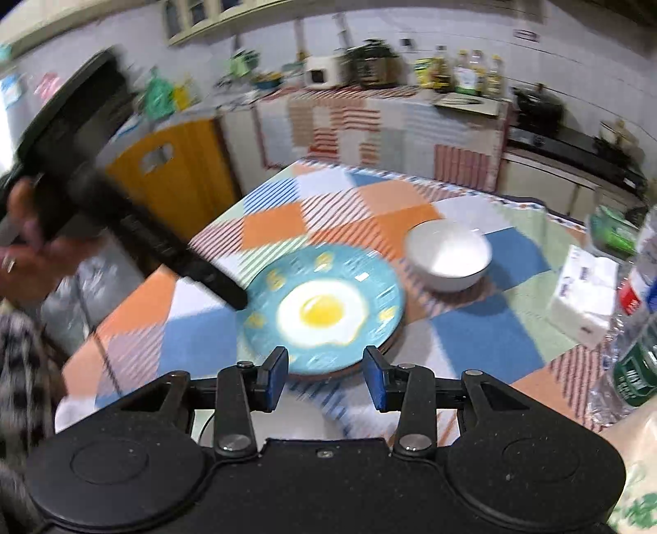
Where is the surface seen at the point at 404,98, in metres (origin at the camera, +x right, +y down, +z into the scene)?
(0.366, -0.854, 1.179)

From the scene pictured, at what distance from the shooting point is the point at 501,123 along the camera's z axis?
0.959 meters

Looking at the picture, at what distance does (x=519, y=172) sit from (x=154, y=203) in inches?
53.28

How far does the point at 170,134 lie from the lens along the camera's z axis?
0.659m

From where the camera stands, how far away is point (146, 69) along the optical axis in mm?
1664

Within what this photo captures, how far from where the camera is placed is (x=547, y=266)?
0.405 metres

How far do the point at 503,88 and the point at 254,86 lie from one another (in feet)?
5.152

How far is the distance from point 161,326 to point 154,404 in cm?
42.2

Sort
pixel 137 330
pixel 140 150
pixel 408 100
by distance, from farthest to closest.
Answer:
1. pixel 408 100
2. pixel 140 150
3. pixel 137 330

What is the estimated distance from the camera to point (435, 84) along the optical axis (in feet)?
4.097

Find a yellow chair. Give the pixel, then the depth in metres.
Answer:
(172, 172), 0.699 metres

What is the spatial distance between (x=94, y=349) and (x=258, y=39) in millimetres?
2216

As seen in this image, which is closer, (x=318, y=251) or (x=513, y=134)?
(x=318, y=251)

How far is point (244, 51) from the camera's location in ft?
5.610

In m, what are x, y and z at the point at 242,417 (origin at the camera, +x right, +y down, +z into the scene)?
(-0.019, 0.031, 0.066)

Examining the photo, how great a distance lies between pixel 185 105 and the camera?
6.719 feet

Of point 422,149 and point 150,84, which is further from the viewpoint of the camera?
point 150,84

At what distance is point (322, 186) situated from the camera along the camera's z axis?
66.8cm
